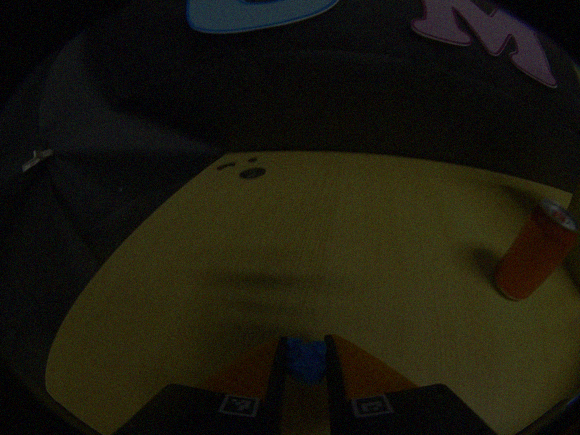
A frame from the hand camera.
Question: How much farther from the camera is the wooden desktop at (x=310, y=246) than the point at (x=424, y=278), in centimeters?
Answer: 6.1 centimeters

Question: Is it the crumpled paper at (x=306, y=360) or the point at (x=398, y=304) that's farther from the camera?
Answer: the point at (x=398, y=304)

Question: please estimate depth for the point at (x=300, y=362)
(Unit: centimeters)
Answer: 10.5 centimeters

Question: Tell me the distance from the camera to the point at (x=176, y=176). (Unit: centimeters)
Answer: 56.0 centimeters

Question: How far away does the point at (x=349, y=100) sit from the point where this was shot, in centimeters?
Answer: 37.0 centimeters

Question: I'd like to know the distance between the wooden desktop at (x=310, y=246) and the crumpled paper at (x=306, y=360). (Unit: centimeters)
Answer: 17.4 centimeters

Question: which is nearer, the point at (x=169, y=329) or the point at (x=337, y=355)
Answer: the point at (x=337, y=355)

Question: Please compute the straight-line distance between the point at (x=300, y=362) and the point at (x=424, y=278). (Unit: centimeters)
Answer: 17.8 centimeters

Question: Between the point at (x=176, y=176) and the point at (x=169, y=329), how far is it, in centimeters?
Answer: 48.7 centimeters

